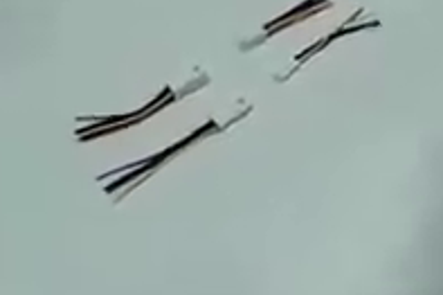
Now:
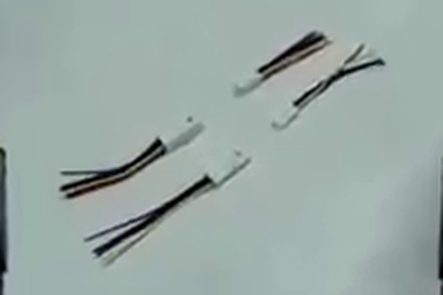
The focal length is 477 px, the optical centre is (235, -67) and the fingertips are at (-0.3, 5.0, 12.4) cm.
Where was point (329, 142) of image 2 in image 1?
[330, 96]
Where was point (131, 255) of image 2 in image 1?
[139, 193]
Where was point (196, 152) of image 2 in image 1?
[202, 99]
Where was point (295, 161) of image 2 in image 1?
[297, 111]
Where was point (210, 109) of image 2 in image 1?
[216, 61]
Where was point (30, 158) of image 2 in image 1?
[44, 107]
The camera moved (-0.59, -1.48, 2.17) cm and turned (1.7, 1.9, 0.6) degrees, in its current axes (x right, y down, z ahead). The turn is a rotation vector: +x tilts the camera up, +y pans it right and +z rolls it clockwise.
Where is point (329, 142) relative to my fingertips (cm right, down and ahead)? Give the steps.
In image 1: (330, 96)
Lens distortion: too large to triangulate
Estimated depth ≈ 25.8 cm
Right of the camera ≈ 5.6 cm
Down from the camera ≈ 12.3 cm
Offset = (right, down, depth) - fingertips = (5.6, 12.3, 25.8) - (-0.3, 5.0, 12.4) = (5.9, 7.3, 13.4) cm
Is that point where the fingertips would close? no
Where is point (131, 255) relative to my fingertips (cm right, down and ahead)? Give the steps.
In image 1: (139, 193)
Lens distortion: too large to triangulate
Estimated depth ≈ 19.7 cm
Right of the camera ≈ -5.2 cm
Down from the camera ≈ 16.3 cm
Offset = (right, down, depth) - fingertips = (-5.2, 16.3, 19.7) - (-0.3, 5.0, 12.4) = (-4.9, 11.3, 7.3) cm
Is that point where the fingertips would close? no
